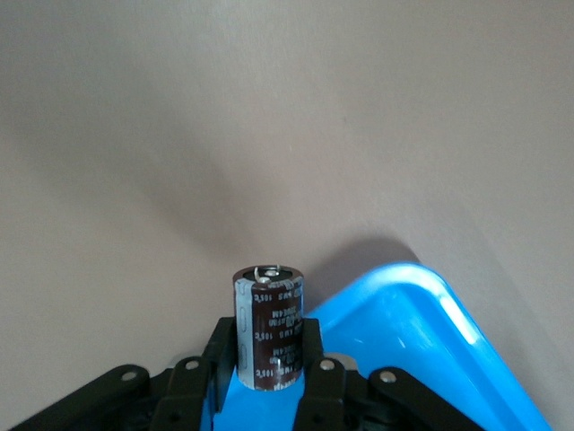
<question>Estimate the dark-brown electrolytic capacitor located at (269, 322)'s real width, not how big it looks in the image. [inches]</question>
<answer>~1.1 in</answer>
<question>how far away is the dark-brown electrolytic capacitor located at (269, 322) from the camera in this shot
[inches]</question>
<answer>~5.4 in</answer>
